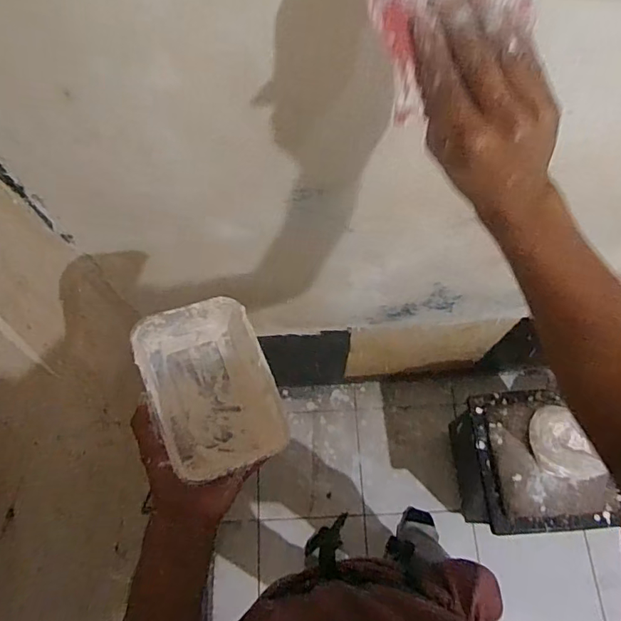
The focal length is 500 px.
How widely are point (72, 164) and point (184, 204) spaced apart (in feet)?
0.428

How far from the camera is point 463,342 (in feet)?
4.031

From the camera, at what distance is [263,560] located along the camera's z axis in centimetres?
132.5

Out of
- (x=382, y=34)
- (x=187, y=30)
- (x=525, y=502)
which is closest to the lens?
(x=382, y=34)

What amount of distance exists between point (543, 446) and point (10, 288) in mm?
990

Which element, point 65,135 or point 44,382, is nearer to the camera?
point 65,135

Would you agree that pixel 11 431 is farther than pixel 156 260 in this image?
No

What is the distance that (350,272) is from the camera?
816 millimetres

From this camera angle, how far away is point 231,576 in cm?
131.0

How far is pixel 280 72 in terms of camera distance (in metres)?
0.444

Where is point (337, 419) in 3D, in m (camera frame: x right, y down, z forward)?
(0.080, 0.320, 1.453)

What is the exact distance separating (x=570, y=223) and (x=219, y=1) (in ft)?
1.034

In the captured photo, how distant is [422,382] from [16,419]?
1.138 metres

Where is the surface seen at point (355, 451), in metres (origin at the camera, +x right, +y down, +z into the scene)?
(0.129, 0.403, 1.413)

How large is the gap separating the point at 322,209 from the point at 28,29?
0.359 m

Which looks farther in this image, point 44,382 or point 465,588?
point 44,382

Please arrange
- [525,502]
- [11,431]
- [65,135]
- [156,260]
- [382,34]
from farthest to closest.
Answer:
[525,502] > [156,260] > [11,431] > [65,135] > [382,34]

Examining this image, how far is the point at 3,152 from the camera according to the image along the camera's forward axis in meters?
0.515

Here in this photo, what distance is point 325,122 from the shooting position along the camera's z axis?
1.661 ft

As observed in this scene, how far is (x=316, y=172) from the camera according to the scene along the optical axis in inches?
22.79

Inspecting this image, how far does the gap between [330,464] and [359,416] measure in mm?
160

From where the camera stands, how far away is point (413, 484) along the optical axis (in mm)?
1385

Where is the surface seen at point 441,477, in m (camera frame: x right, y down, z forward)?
(0.365, 0.464, 1.378)
